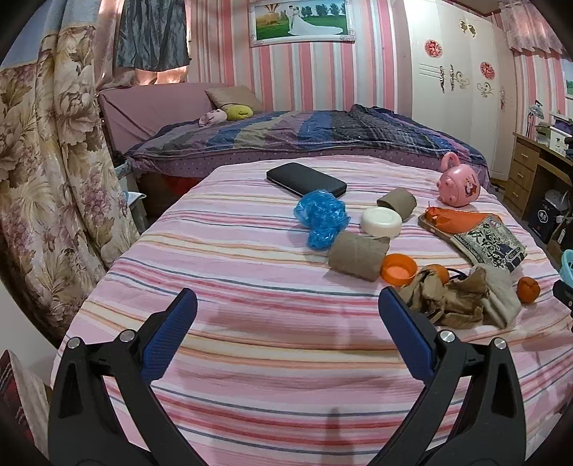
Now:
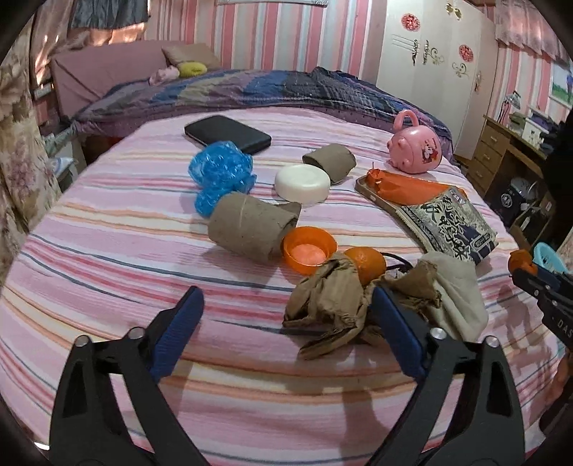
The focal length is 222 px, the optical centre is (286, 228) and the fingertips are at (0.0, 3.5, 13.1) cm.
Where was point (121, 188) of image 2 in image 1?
[222, 225]
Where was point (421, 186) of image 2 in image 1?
[466, 217]
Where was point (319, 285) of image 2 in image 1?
[418, 286]
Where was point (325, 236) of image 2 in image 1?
[408, 259]
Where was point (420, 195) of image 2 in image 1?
[466, 224]
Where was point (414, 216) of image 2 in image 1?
[463, 241]
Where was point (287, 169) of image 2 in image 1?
[368, 211]
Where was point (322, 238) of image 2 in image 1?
[405, 261]
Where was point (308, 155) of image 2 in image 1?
[381, 199]
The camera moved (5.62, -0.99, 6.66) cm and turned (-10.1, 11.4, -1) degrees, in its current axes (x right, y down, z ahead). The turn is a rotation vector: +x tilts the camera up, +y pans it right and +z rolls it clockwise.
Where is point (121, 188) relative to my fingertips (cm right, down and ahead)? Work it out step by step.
Same point in image 1: (222, 225)
Lens distortion: too large to triangulate
Estimated depth ≈ 21.6 cm
Right of the camera ≈ -20.4 cm
Down from the camera ≈ -4.9 cm
From the fingertips = (right, down, depth) - fingertips = (-20.4, -4.9, 21.6) - (0.0, 3.5, 13.1) = (-20.4, -8.4, 8.5) cm
Between the fingers? no
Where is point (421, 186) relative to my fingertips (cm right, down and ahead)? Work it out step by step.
Same point in image 1: (466, 217)
Lens distortion: too large to triangulate
Estimated depth ≈ 23.6 cm
Right of the camera ≈ 16.9 cm
Down from the camera ≈ -5.2 cm
From the fingertips = (right, down, depth) - fingertips = (16.9, -5.2, 23.6) - (0.0, 3.5, 13.1) = (16.9, -8.7, 10.5) cm
Between the fingers? no
